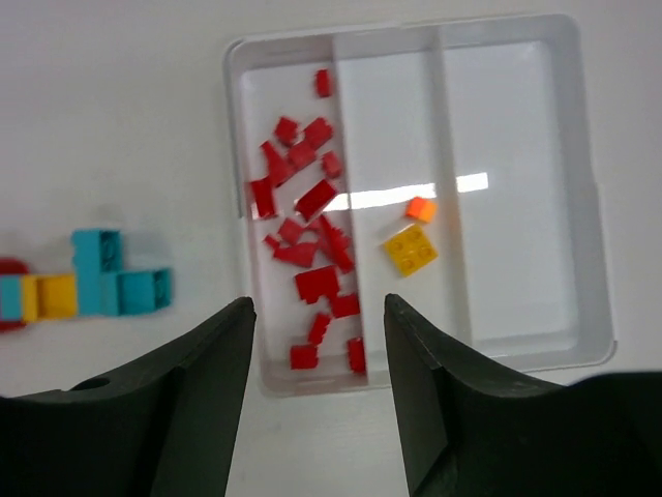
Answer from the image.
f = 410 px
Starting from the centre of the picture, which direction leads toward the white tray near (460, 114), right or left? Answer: Right
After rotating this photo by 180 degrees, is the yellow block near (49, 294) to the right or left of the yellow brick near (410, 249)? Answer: Right
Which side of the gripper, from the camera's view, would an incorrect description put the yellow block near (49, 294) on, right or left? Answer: Right
